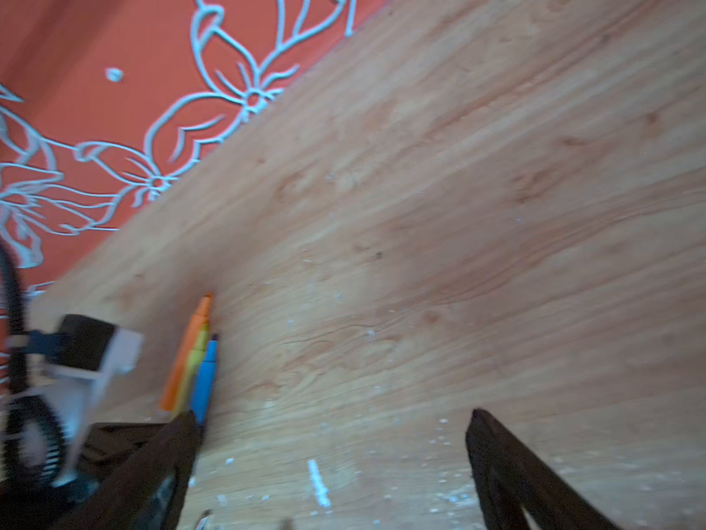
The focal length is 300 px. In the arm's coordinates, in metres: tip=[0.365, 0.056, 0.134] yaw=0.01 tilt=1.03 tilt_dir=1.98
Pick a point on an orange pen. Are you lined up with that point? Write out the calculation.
Orange pen: at (200, 317)
Spot straight below the gripper: (434, 416)
Gap right in the picture ≈ -0.235 m
Gap up in the picture ≈ 0.089 m
Picture right, in the arm's axes = (cos(yaw), sin(yaw)) = (cos(0.01), sin(0.01)) = (1.000, 0.010)
Picture up, in the arm's axes = (-sin(yaw), cos(yaw)) = (-0.010, 1.000)
Move = gap right * picture right + gap up * picture up = -0.235 * (1.000, 0.010) + 0.089 * (-0.010, 1.000) = (-0.236, 0.087) m
Target = tip + move = (0.365, 0.056) + (-0.236, 0.087) = (0.129, 0.143) m
Distance to move = sqrt((-0.236)^2 + 0.087^2) = 0.252 m
Lined up (within 0.02 m)? 0.252 >= 0.02, so no
